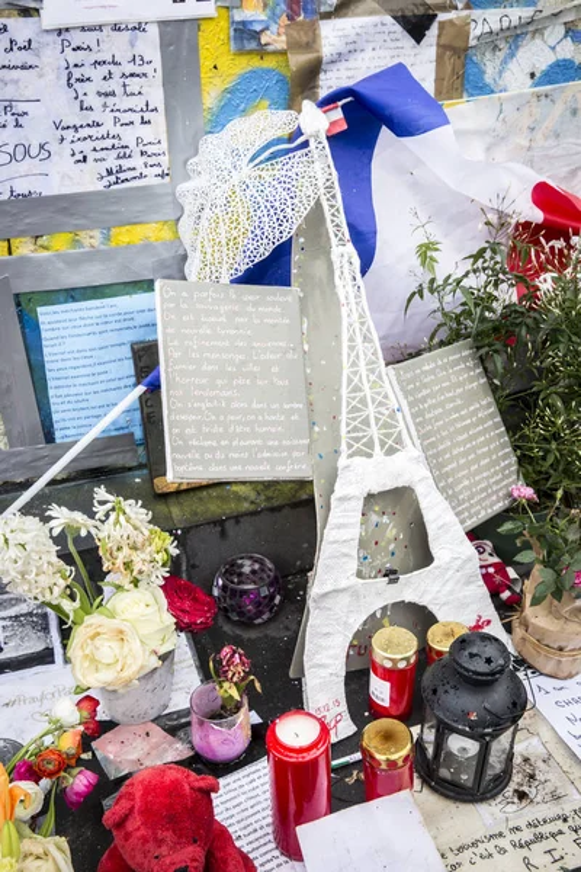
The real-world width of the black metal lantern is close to 0.1 metres.
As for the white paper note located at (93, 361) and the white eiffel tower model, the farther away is the white paper note.
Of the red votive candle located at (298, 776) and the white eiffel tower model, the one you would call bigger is the white eiffel tower model.
